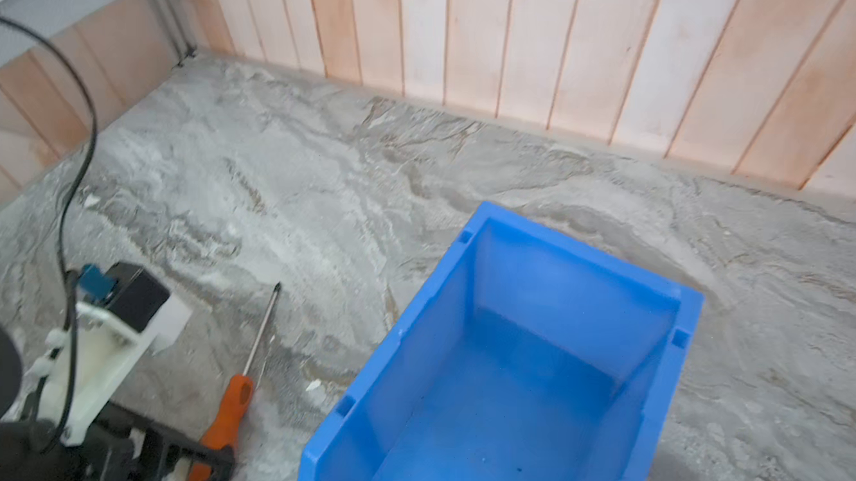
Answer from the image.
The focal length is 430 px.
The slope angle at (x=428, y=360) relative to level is 88 deg.
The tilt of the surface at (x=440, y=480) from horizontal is 1 deg.
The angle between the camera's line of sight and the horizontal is 50 deg.
